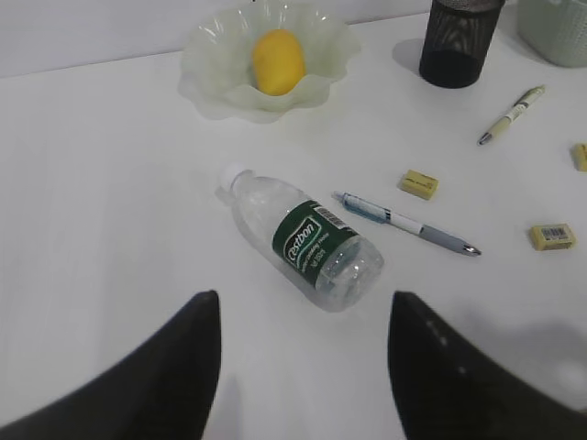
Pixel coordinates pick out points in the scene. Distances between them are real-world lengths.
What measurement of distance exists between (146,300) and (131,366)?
329 mm

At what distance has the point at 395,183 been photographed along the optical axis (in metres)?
0.471

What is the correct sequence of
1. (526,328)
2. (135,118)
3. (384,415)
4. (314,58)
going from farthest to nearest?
(314,58)
(135,118)
(526,328)
(384,415)

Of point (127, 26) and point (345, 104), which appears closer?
point (345, 104)

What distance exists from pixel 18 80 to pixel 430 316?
67.8cm

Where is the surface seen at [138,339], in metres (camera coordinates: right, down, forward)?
(-0.126, 0.110, 0.368)

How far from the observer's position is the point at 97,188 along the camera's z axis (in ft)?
1.573

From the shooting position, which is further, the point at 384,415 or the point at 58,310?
the point at 58,310

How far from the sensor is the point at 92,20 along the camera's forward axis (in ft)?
1.947

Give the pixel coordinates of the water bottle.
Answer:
(307, 243)

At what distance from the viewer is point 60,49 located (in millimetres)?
611

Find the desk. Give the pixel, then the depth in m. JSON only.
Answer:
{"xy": [110, 183], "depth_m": 0.483}

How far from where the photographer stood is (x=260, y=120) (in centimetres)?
54.6

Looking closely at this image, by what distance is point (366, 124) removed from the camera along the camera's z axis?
1.755 ft

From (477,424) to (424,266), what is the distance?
351 mm

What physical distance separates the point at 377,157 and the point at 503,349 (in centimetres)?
23.0

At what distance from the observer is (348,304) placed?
0.380 m

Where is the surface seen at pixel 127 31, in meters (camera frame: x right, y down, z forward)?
(-0.226, -0.233, 0.615)

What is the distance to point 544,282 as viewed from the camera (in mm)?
391
